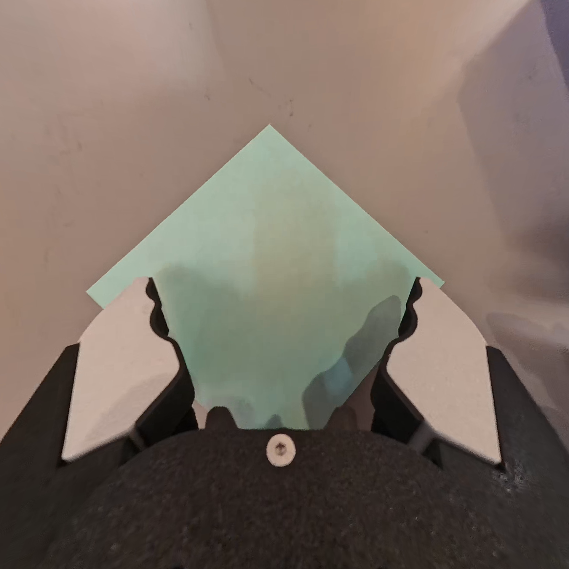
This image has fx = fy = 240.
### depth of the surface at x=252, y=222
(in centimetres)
It's roughly 15.0cm from the lens.

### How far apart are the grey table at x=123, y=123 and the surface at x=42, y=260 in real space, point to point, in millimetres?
It's about 98mm.

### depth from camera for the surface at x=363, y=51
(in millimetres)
It's roughly 170mm from the lens.

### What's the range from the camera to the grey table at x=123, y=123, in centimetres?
Somewhere near 15.3cm.

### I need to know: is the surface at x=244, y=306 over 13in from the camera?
nope

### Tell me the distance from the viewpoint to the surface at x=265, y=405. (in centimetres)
Somewhere near 13.6cm.

